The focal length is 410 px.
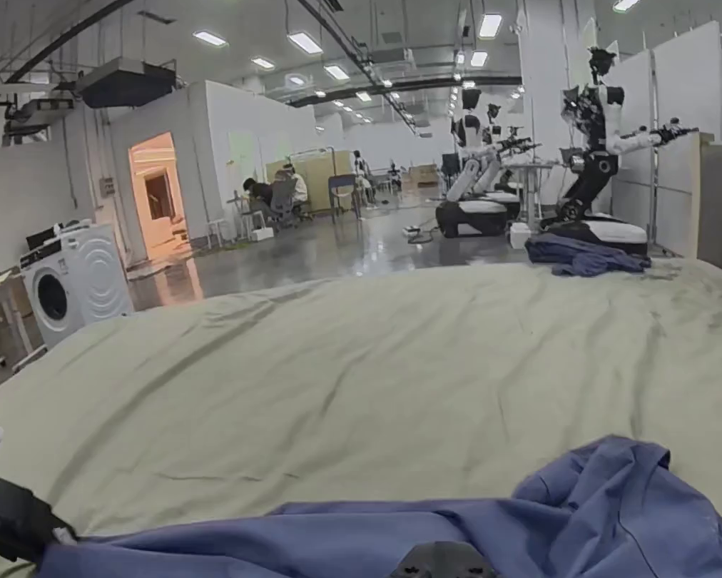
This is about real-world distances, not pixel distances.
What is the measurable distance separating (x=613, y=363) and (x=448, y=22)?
8243mm

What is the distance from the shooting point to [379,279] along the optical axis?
1.011 meters

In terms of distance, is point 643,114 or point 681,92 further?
point 643,114

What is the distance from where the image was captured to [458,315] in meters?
0.679

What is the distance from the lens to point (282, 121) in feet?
24.902

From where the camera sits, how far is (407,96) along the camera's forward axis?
23.305 feet

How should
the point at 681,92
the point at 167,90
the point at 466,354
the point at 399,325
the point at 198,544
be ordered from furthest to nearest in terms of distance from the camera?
the point at 167,90 > the point at 681,92 > the point at 399,325 > the point at 466,354 > the point at 198,544

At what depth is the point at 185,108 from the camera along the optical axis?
21.694 feet

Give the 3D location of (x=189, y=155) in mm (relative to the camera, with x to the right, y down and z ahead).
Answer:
(-3098, -2472, 6835)

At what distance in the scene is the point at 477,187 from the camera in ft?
14.031

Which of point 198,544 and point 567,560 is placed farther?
point 198,544

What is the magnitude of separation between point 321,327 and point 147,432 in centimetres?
35.5

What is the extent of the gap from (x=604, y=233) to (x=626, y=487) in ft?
7.835

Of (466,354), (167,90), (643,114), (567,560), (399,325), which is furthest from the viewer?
(167,90)

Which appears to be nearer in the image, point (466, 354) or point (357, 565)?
point (357, 565)

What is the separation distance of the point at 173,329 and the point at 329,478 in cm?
71.5

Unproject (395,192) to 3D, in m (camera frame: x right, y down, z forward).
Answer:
(0.548, -1.672, 6.939)

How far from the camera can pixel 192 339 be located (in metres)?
0.797

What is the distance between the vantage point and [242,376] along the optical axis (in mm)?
573

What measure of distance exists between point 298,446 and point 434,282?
1.942ft

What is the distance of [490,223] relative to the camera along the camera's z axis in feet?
12.784

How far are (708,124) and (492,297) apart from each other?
2.479m

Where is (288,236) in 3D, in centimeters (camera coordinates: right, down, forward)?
(-112.1, -82.4, 628.1)
